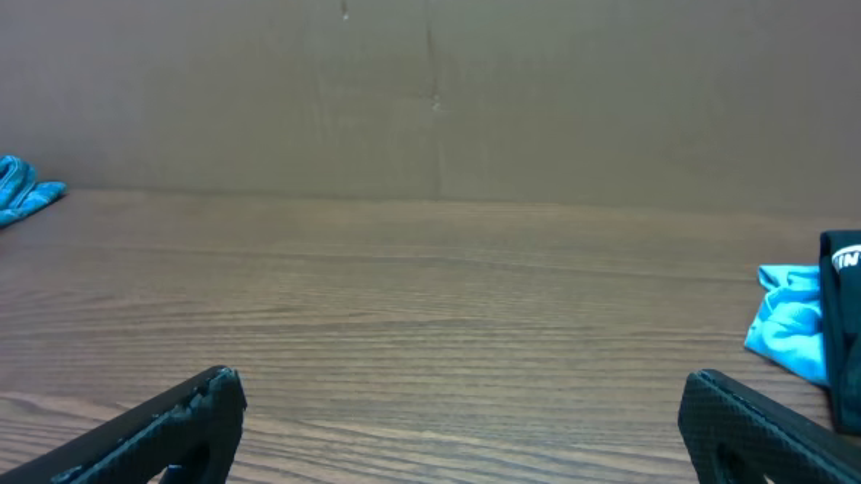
What's the left-right separation from the fingertips to the white logo?
29.0 cm to the right

remaining end effector advance to the white logo?
around 23.9 cm

